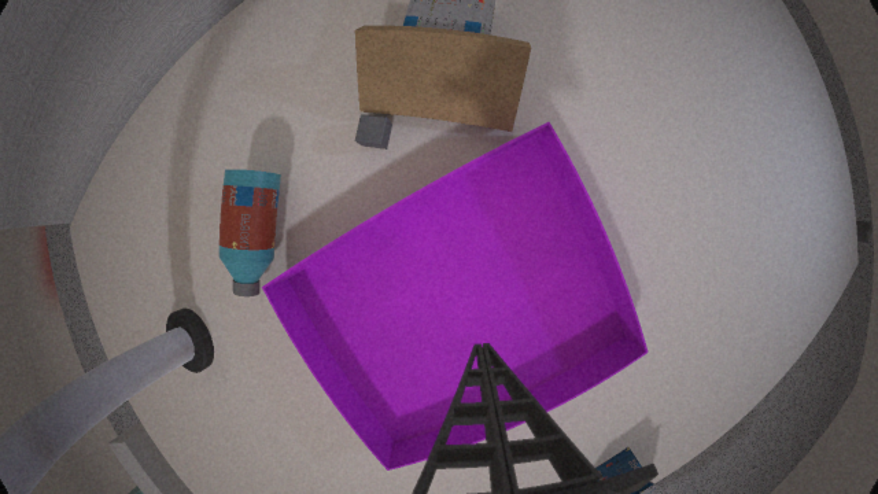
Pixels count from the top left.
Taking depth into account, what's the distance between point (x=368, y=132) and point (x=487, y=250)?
Approx. 15.1 cm

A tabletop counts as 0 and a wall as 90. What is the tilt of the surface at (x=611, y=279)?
Approx. 89 deg

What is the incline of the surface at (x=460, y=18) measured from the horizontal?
Approx. 0 deg

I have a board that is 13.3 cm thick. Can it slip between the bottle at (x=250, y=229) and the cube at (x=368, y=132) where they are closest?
No

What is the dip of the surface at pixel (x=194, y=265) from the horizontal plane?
Approx. 0 deg

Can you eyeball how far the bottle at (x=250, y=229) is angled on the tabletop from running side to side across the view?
Approx. 83 deg

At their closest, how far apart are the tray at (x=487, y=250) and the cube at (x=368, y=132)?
Approx. 5.6 cm

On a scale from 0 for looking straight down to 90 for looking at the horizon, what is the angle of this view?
Approx. 7 deg

